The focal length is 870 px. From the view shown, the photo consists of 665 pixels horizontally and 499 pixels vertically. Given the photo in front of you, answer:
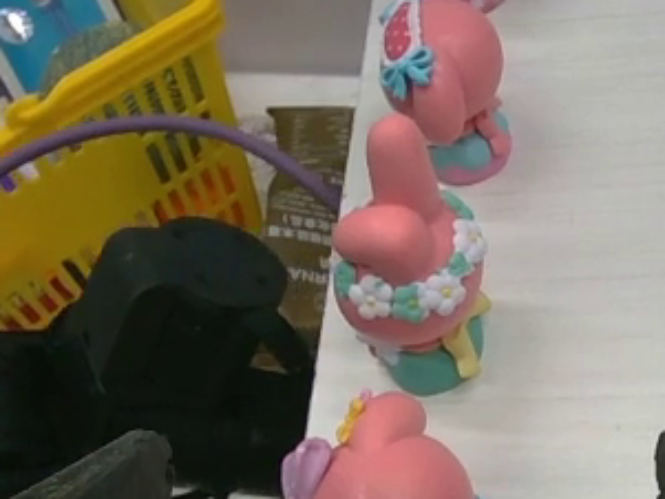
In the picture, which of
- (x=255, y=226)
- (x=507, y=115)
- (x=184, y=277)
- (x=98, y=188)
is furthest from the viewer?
(x=255, y=226)

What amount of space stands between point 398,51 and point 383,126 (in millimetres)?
64

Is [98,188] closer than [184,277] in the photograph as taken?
No

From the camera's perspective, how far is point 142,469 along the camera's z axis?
137mm

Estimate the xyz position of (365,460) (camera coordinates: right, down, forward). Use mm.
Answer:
(7, 44, 179)

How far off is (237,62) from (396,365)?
0.744 metres

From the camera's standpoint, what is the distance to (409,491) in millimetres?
173

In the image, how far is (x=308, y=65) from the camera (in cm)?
91.8

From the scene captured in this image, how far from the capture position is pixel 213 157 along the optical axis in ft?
2.273

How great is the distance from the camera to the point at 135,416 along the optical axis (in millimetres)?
358

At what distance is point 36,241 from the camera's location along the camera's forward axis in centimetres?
64.3

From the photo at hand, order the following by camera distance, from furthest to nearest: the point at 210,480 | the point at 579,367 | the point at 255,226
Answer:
the point at 255,226, the point at 210,480, the point at 579,367

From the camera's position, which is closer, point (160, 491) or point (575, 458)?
point (160, 491)

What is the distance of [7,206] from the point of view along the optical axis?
609mm

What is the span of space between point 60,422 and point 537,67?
234 mm

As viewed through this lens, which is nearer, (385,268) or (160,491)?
(160,491)

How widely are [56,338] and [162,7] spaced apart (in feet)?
1.291

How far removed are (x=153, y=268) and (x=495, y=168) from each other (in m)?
0.131

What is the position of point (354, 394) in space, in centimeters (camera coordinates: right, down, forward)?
(0.7, 4.3, 25.5)

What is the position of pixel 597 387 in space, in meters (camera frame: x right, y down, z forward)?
(0.075, 0.039, 0.236)

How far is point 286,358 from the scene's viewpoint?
383 millimetres

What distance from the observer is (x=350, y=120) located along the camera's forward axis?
2.483ft

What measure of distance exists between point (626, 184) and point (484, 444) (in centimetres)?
10.4
